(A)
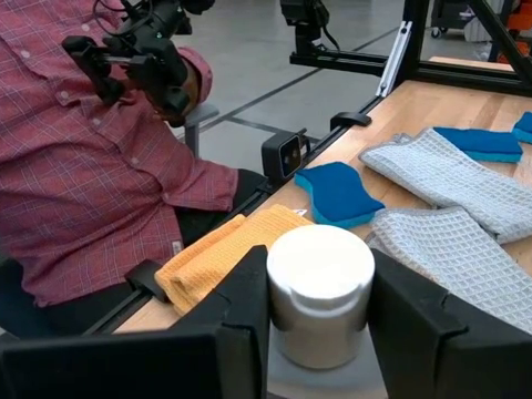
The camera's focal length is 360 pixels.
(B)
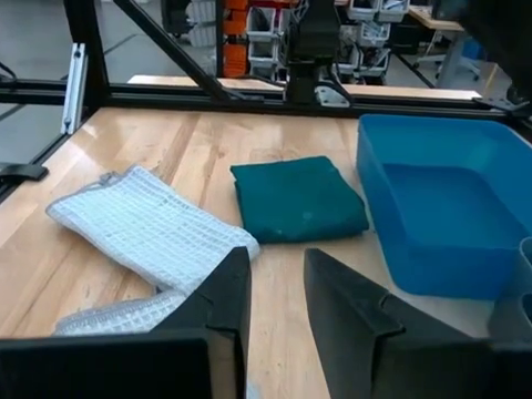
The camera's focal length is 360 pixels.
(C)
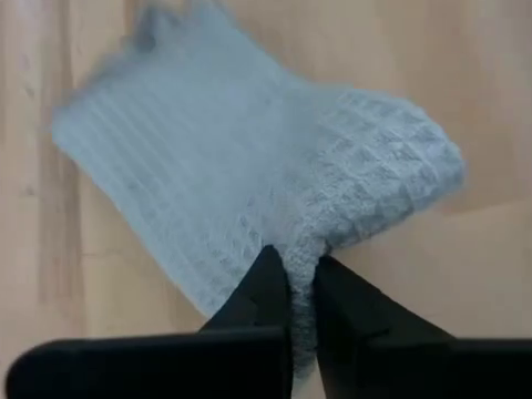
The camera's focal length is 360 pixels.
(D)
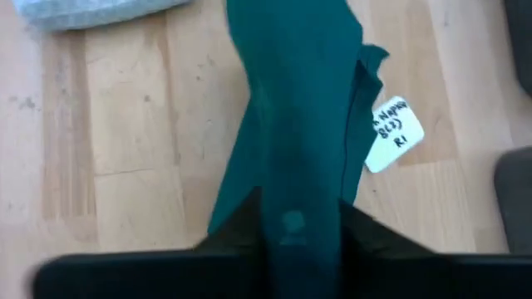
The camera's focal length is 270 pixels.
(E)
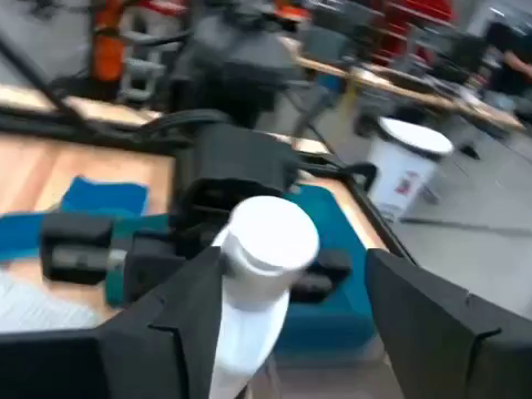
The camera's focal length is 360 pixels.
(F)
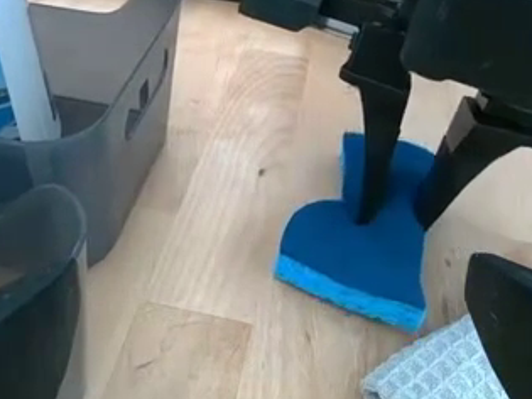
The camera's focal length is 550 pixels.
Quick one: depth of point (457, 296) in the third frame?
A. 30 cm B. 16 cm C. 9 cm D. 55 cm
B
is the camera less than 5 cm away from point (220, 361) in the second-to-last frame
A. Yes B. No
B
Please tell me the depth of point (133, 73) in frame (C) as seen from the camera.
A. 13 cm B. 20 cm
B
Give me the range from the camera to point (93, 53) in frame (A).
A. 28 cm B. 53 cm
B
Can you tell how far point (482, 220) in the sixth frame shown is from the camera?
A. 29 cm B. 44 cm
A
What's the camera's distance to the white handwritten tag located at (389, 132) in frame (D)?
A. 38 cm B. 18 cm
B
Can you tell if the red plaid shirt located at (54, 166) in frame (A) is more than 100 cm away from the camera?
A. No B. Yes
A
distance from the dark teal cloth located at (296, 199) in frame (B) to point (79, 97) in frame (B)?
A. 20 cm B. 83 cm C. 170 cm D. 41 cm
D
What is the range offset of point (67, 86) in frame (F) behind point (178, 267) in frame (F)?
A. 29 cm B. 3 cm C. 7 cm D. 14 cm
C
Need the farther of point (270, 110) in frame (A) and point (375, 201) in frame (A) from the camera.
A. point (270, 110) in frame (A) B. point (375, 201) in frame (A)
A
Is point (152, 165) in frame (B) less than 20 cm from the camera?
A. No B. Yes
A
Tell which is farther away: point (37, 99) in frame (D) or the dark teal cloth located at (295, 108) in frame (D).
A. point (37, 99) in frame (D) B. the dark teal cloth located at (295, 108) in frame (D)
A
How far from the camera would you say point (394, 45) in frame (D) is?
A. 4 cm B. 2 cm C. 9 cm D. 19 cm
D
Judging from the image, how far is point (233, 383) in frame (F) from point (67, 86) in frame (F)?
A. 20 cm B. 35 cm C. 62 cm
A
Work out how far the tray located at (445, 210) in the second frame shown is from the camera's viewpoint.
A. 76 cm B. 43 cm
B
